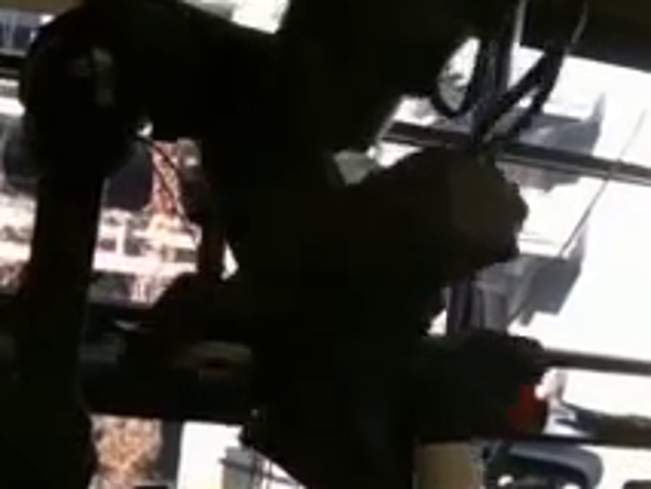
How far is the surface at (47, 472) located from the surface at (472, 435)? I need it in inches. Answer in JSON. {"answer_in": 16.9}
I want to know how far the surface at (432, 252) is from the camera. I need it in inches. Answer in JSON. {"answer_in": 14.1}
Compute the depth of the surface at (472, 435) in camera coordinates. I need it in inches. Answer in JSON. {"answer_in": 14.1}
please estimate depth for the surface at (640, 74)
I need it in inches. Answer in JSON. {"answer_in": 167.3}
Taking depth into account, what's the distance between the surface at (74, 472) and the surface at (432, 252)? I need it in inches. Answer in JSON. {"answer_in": 17.5}
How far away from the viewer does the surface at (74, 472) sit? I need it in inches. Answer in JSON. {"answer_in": 27.8}
